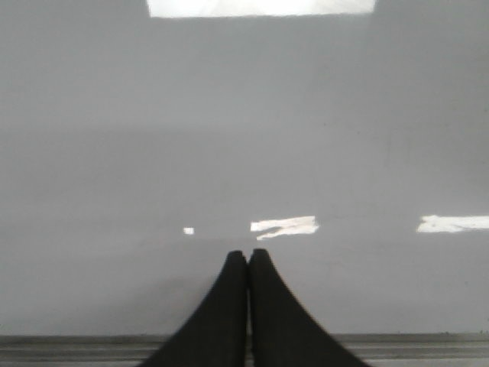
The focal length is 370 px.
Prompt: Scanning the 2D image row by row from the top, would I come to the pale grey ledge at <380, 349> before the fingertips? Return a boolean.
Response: false

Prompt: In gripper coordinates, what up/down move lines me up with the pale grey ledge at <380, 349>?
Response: down: 3.9 cm

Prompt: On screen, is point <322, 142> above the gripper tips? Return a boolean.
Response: true

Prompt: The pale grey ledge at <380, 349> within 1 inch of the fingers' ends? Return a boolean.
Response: false

